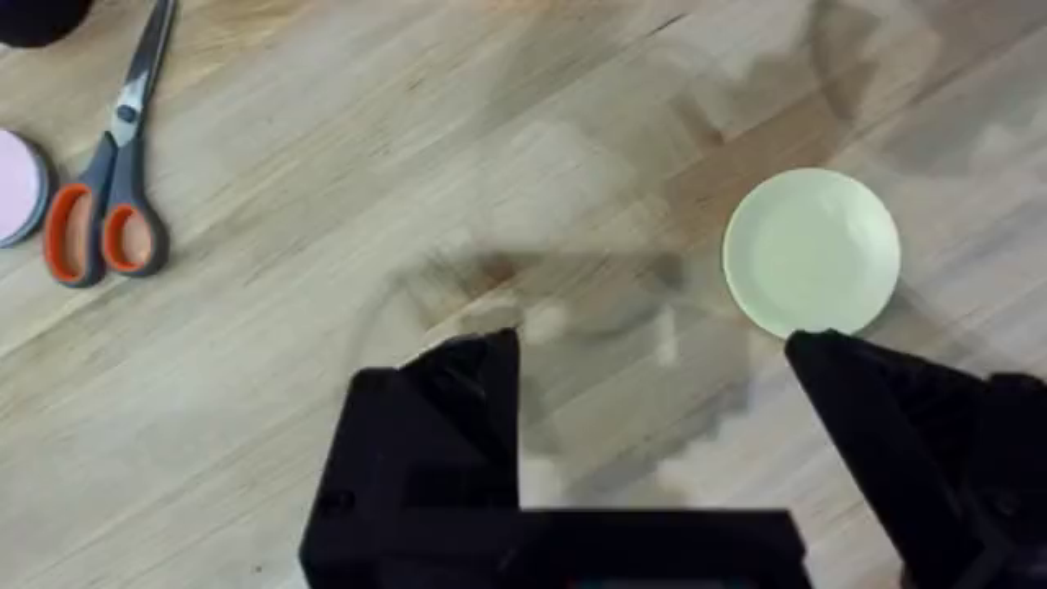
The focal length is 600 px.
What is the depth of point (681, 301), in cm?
39.8
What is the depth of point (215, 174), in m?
0.405
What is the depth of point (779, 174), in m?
0.395
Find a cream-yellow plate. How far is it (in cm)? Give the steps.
Pixel: (812, 247)
Opposite edges: (723, 258), (899, 246)
Span in the image = sqrt((899 - 723)^2 + (258 - 246)^2) = 176 px
True span ≈ 11.4 cm
Depth = focal length * true span / span in the image = 600 * 11.4 / 176 = 38.9 cm
